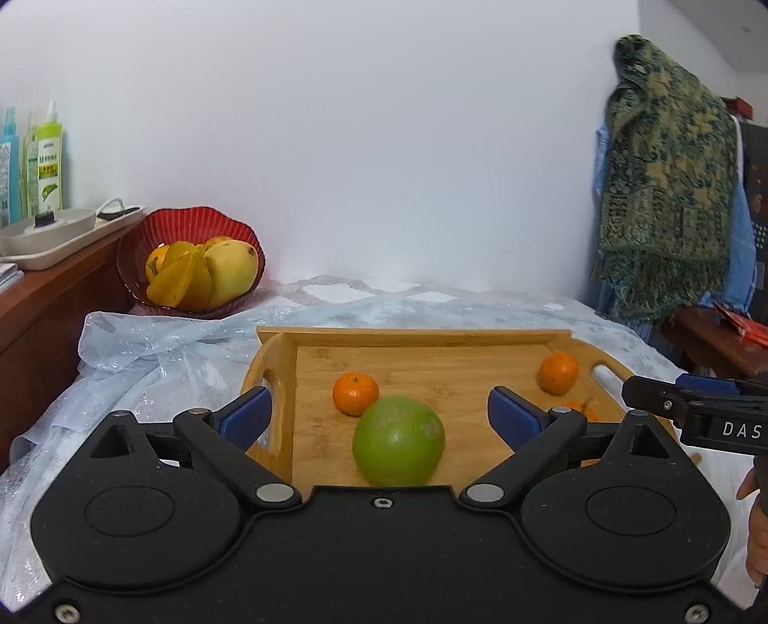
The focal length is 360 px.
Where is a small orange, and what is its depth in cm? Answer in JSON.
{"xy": [355, 394], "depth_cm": 26.7}
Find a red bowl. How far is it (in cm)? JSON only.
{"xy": [192, 225], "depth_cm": 50.9}
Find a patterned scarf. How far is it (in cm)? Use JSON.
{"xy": [667, 192], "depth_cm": 57.8}
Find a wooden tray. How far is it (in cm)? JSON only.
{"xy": [413, 332], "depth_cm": 38.7}
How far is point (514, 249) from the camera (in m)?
0.711
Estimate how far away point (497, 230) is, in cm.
68.7
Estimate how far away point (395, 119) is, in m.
0.568
